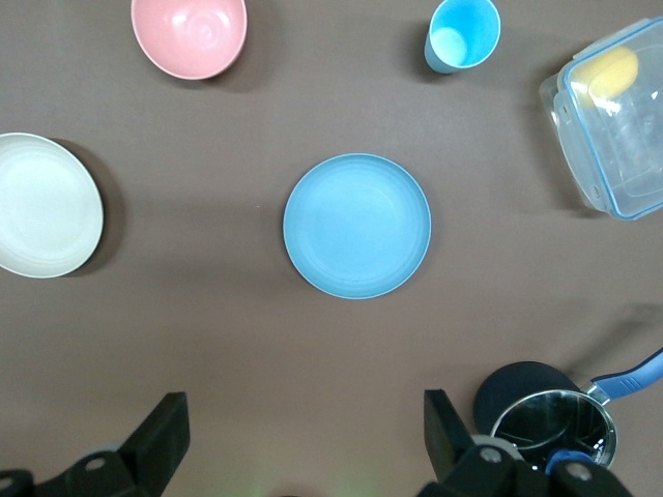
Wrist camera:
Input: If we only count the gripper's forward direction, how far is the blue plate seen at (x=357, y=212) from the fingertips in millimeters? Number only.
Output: 404
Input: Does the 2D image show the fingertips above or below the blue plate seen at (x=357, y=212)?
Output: below
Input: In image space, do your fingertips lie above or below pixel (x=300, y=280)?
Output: below
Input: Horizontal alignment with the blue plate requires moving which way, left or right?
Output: right
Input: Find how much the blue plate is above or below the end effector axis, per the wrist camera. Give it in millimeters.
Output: up: 65
